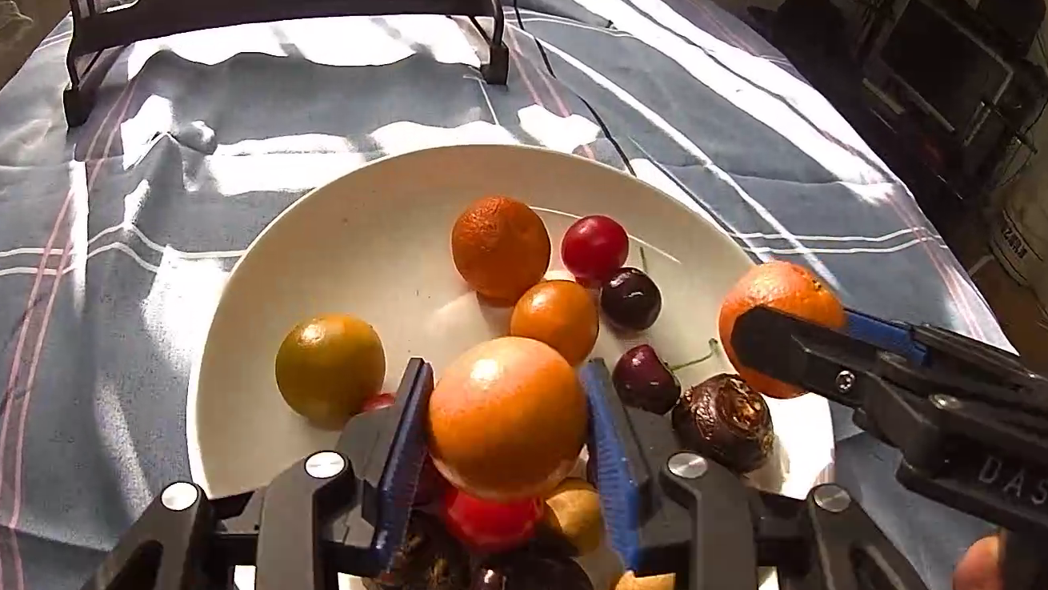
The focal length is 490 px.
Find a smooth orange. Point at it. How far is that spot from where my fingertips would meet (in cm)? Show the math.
Where the fingertips would meet: at (504, 380), depth ≈ 13.1 cm
Smooth orange: at (508, 415), depth ≈ 9.2 cm
Forward = object depth − fingertip depth = 9.2 − 13.1 = -3.9 cm
Right of the fingertips ≈ 0.1 cm
Down from the fingertips ≈ -0.3 cm
Distance = √(forward² + right² + down²) = √((-3.9)² + 0.1² + (-0.3)²) = 3.9 cm
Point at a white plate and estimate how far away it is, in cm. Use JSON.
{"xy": [318, 287], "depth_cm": 19.2}
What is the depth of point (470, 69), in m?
0.382
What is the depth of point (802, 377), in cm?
10.8
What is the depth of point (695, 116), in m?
0.403
